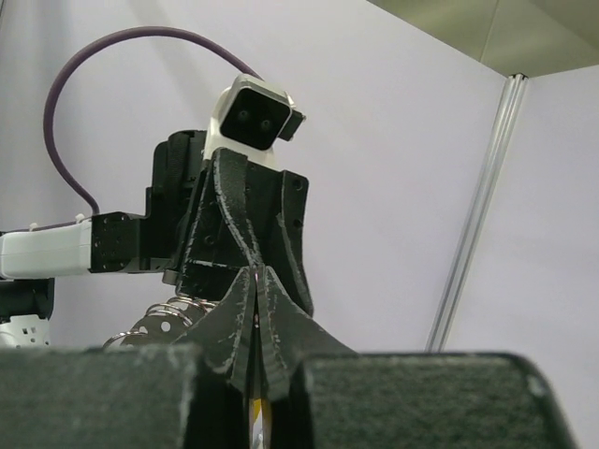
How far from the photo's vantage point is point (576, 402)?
0.739m

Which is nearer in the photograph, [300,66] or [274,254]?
[274,254]

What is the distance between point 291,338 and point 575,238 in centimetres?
89.1

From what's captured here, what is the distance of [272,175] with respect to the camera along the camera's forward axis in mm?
280

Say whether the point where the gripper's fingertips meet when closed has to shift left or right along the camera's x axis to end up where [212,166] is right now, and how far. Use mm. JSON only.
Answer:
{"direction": "left", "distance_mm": 41}

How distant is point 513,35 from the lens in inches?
68.34

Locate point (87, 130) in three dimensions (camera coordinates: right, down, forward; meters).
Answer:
(-0.339, -0.150, 0.613)

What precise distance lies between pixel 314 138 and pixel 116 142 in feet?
1.191

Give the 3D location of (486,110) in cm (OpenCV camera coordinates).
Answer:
(42.8, -26.3, 97.7)

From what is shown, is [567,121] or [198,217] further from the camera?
[567,121]

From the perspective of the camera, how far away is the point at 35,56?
56.8cm

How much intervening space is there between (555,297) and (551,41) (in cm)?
145.1

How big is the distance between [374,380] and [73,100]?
70.2 cm

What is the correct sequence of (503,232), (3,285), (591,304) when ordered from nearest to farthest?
(3,285), (591,304), (503,232)

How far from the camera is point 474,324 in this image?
3.083 feet

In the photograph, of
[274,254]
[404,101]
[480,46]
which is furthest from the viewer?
[480,46]

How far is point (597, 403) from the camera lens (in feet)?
2.341

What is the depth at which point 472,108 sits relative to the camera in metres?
0.957

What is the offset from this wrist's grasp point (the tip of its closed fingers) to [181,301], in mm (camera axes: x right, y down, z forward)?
(-58, 29, 97)

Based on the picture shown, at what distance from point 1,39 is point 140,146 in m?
0.243

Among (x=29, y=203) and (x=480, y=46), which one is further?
(x=480, y=46)

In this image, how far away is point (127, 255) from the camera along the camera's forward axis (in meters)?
0.348

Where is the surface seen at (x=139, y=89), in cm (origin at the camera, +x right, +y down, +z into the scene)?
(-26.2, -22.1, 63.9)

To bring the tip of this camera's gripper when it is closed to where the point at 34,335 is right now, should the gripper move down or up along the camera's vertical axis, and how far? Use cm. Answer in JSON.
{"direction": "down", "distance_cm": 11.5}

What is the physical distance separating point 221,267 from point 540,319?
786 millimetres

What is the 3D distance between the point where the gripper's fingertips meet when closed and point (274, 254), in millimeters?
97

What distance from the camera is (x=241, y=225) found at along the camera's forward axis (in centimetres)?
23.4
